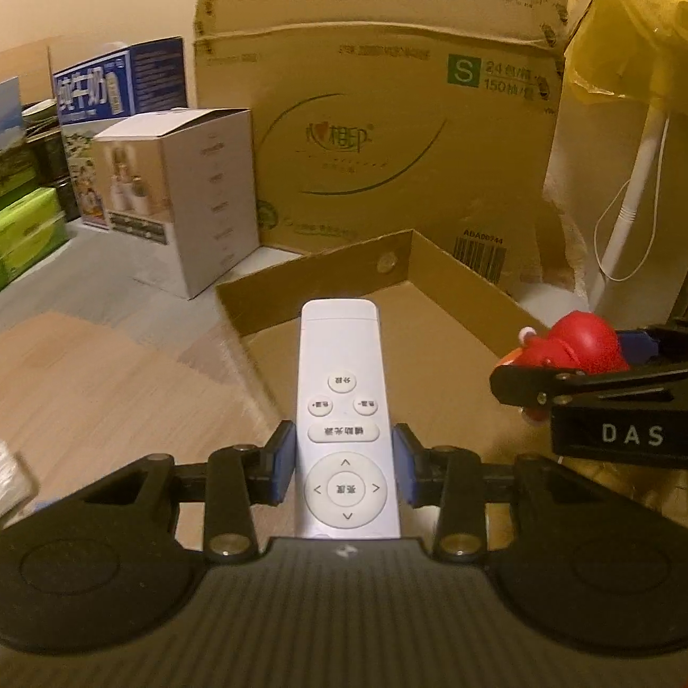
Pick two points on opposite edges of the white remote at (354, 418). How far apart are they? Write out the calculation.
Actual size ≈ 3.5 cm
Edges: (296, 419), (388, 418)
Apparent size = √((388 − 296)² + (419 − 418)²) = 92 px
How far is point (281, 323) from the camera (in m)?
0.373
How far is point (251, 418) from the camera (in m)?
0.295
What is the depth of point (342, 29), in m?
0.286
